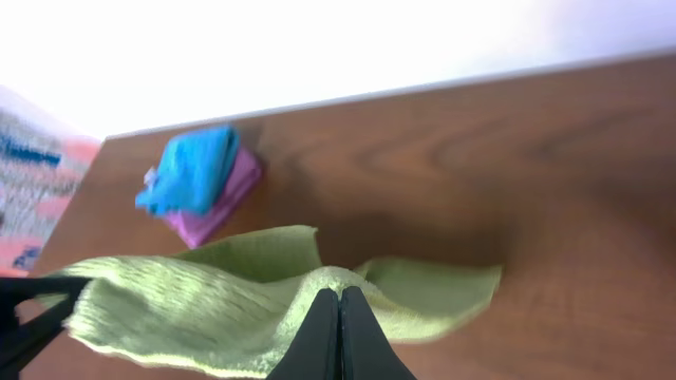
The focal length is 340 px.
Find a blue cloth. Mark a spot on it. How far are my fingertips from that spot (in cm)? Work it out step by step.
Where the fingertips would meet: at (334, 314), depth ≈ 9.5 cm
Blue cloth: at (201, 152), depth ≈ 51.8 cm
Forward = object depth - fingertip depth = 51.8 - 9.5 = 42.3 cm
Right of the fingertips ≈ -20.2 cm
Down from the fingertips ≈ -8.9 cm
Distance = √(forward² + right² + down²) = √(42.3² + (-20.2)² + (-8.9)²) = 47.7 cm
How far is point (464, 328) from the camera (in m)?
0.30
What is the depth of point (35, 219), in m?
0.93
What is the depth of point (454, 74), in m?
0.42
